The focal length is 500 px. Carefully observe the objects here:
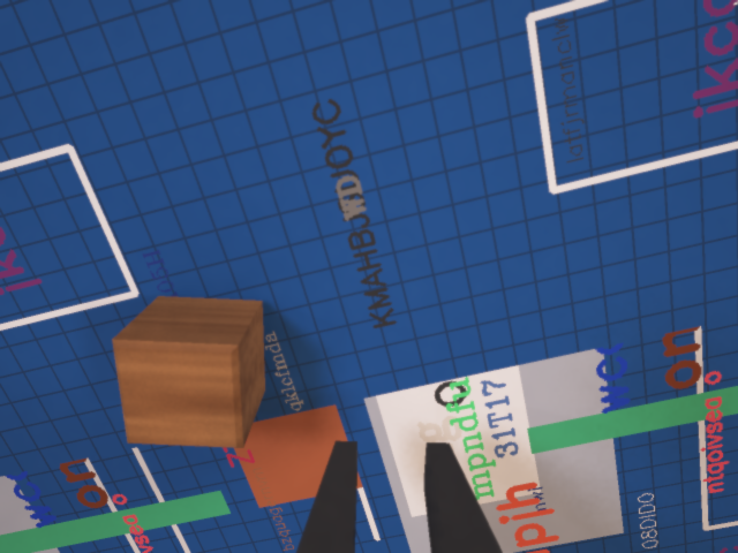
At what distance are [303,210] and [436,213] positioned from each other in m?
0.034

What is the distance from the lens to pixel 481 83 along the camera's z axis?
116mm

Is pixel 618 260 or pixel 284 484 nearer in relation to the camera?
pixel 618 260

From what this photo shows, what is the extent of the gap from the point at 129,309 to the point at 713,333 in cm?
16.0

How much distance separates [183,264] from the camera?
13.2 cm

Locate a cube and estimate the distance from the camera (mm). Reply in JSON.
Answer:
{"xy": [191, 371], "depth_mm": 111}

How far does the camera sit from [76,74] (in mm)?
116

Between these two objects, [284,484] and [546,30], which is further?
[284,484]

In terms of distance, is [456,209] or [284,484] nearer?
[456,209]

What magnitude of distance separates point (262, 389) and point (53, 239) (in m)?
0.068

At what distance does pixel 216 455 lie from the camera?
0.504ft

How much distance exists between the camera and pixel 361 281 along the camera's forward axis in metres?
0.133

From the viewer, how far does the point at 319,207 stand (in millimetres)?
127

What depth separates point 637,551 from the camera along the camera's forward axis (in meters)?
0.165

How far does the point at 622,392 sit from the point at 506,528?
0.193ft

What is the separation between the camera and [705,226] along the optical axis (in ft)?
0.417

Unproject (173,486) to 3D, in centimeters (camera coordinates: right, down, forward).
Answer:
(-6.2, 6.7, 15.8)

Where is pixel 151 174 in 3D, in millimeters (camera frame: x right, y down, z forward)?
(-54, -25, 124)
